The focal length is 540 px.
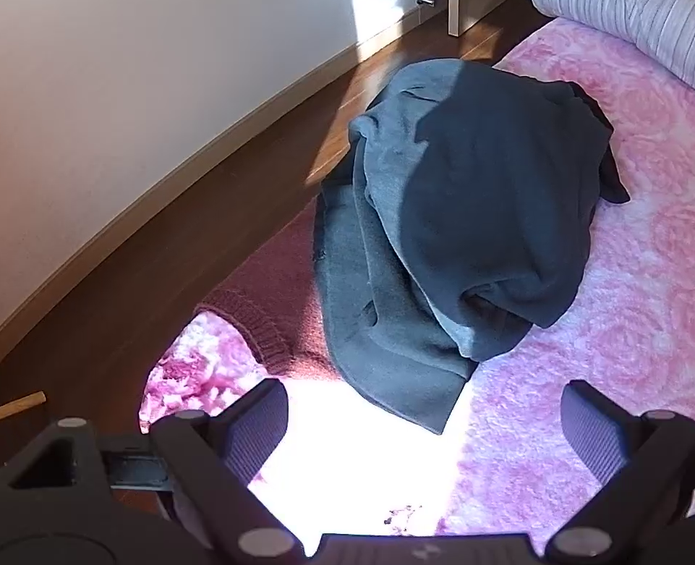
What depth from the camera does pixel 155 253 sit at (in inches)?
57.95

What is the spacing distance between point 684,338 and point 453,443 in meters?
0.256

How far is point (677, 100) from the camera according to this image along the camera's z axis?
0.680 m

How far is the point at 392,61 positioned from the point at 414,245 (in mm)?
1550

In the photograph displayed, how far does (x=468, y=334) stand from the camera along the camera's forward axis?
0.456 metres

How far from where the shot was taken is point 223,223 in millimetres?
1508

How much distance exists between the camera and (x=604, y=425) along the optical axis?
0.106m

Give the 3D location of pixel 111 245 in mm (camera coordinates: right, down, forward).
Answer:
(-695, -101, 1468)

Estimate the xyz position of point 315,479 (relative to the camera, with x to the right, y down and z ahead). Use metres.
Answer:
(-0.031, 0.170, 0.448)

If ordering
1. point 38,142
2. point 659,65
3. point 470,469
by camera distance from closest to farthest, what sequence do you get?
point 470,469 → point 659,65 → point 38,142

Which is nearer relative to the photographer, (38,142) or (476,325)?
(476,325)

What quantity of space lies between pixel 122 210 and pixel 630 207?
1324 mm

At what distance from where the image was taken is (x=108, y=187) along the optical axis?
4.498 ft

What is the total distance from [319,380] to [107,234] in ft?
3.867

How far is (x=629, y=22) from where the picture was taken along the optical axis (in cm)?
69.2

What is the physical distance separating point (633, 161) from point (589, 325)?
26.6 centimetres

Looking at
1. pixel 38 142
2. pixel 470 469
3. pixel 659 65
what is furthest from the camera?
pixel 38 142

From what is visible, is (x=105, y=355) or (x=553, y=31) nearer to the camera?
(x=553, y=31)

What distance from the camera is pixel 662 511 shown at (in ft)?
0.222

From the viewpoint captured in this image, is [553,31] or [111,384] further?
[111,384]

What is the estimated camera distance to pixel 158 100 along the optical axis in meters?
1.343

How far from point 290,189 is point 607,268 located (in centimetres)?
115.0

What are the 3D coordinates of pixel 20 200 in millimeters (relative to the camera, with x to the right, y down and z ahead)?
(-845, -195, 1185)
